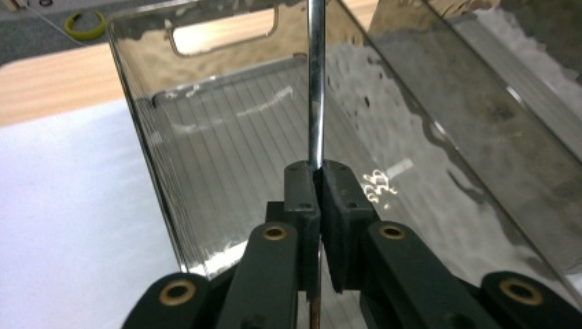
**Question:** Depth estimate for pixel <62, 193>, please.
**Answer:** I'd say 8.2 inches.

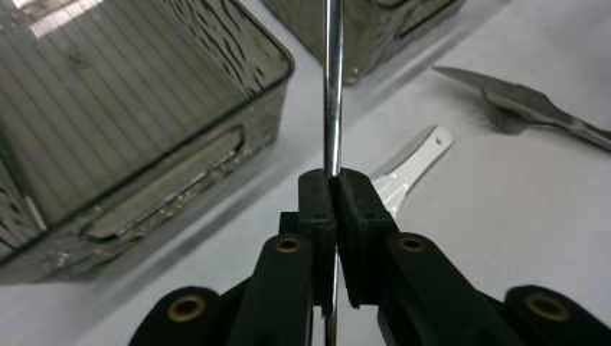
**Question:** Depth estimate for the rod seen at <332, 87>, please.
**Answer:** I'd say 3.5 inches.

